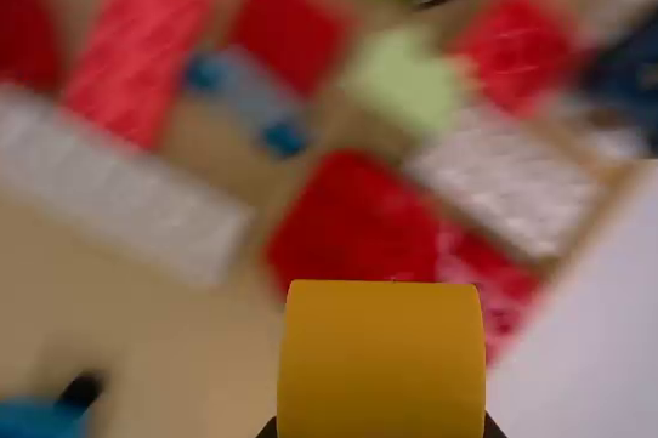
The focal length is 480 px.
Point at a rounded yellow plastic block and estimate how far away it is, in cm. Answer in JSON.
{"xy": [383, 367], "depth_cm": 7.6}
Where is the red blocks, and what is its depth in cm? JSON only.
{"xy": [353, 228], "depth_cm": 17.2}
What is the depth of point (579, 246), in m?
0.184
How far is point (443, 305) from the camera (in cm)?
8.3
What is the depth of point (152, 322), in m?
0.198
